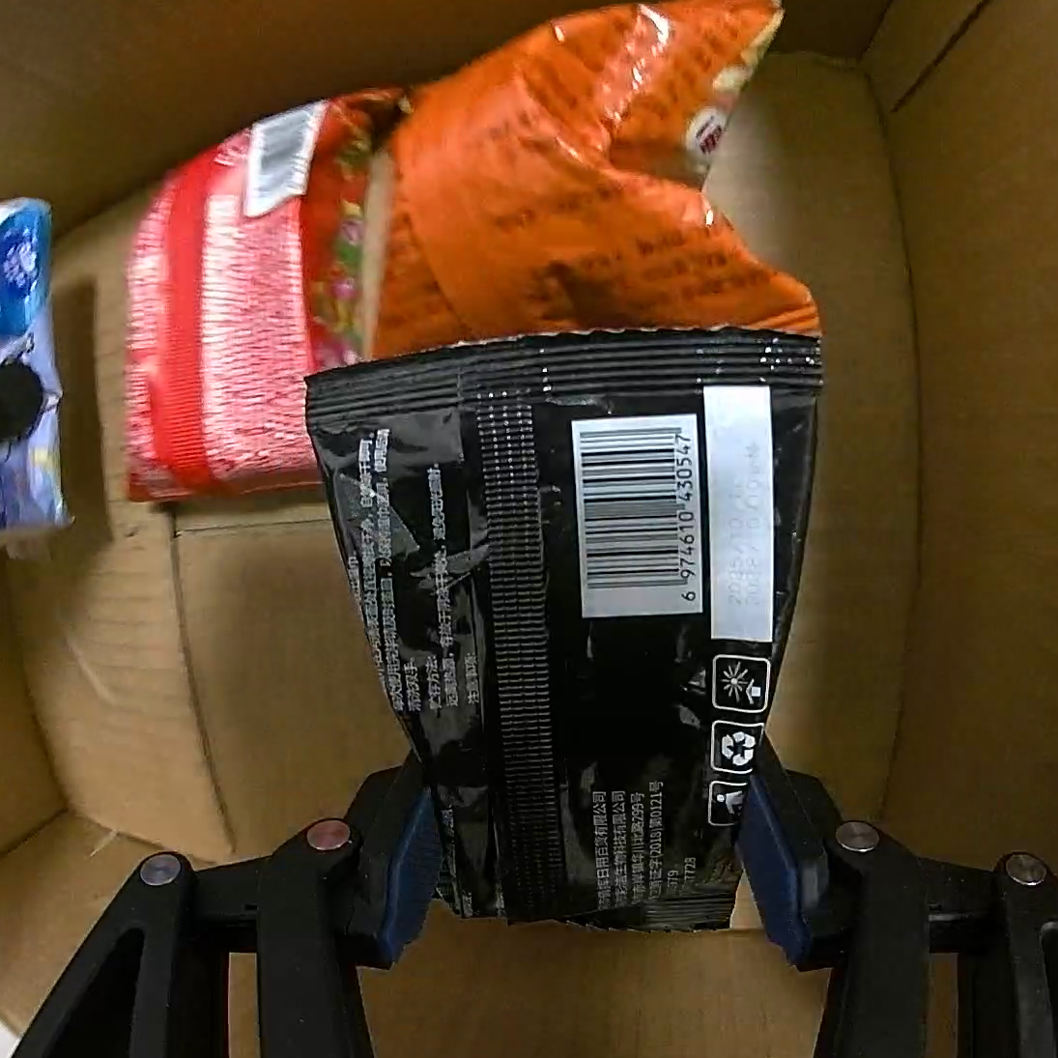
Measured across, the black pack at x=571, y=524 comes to 0.064 meters.
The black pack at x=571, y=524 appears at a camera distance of 0.083 meters.
